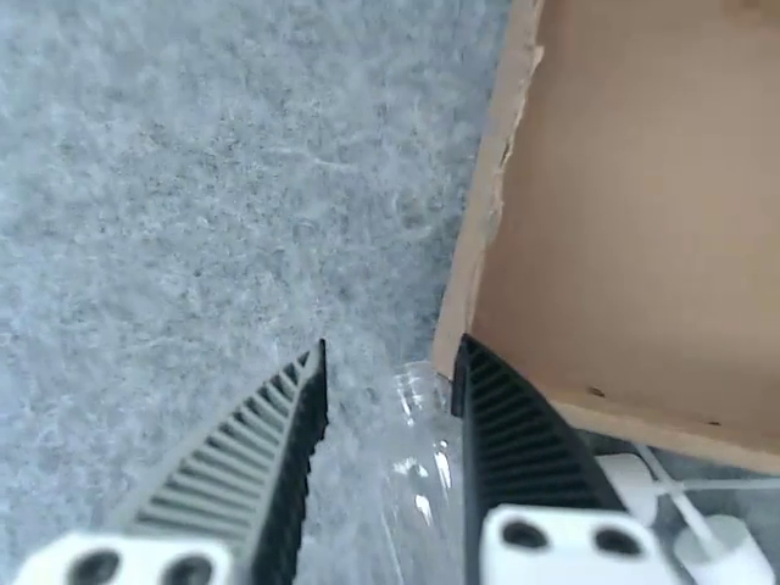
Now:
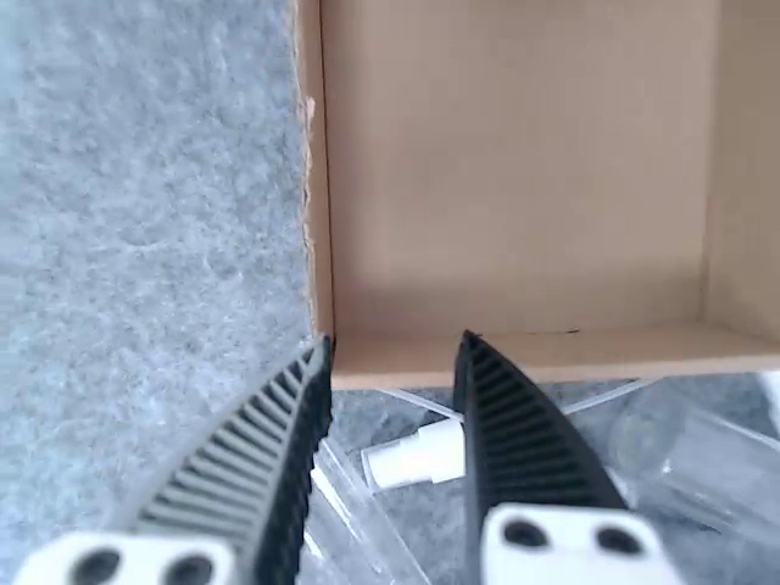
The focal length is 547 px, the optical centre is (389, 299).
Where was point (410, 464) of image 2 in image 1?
hidden
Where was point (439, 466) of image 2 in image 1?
hidden
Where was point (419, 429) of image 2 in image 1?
hidden
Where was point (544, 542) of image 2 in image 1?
on the gripper
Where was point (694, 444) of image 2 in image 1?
out of view
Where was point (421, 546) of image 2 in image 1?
out of view
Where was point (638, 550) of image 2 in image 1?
on the gripper
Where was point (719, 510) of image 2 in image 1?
out of view
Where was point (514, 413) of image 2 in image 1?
on the gripper
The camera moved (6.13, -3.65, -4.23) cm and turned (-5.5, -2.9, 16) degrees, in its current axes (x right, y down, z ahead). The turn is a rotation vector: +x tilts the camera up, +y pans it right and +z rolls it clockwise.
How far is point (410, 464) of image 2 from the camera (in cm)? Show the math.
Same point in image 1: hidden, so can't triangulate
Depth by eye: about 21.7 cm
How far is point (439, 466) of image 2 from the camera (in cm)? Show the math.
Same point in image 1: hidden, so can't triangulate
Depth by eye: about 21.7 cm
